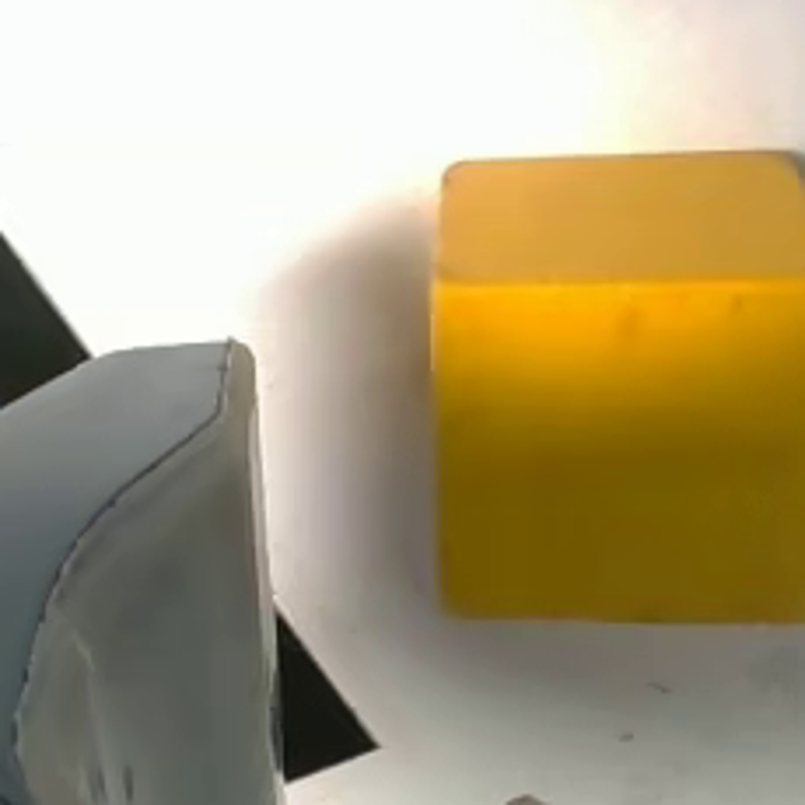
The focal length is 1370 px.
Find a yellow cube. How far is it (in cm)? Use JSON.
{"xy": [642, 386], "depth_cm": 13.4}
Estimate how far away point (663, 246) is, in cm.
13.7
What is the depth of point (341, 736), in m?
0.22
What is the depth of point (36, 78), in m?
0.17
